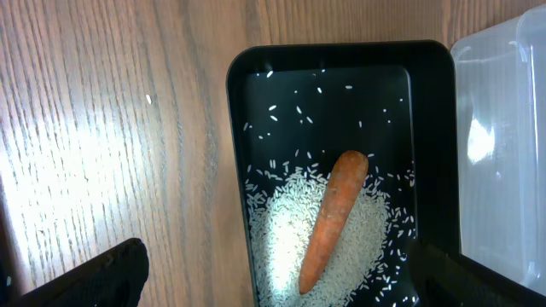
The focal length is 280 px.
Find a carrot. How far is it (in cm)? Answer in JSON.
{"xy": [350, 171], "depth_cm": 22.2}
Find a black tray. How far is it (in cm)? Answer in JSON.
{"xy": [398, 73], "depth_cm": 25.6}
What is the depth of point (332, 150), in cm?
24.6
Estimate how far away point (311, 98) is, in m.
0.237
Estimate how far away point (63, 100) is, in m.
0.196
